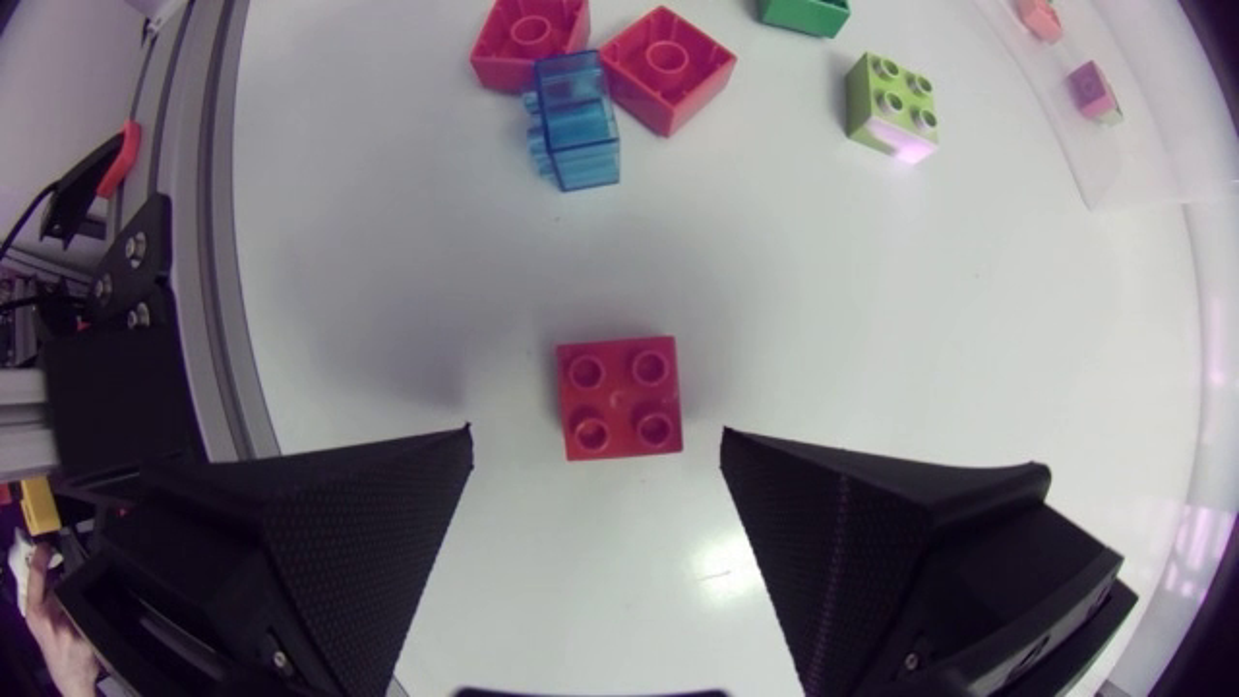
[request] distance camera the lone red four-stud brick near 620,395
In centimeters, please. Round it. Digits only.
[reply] 11
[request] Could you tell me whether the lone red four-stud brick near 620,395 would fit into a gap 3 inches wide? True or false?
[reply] True.
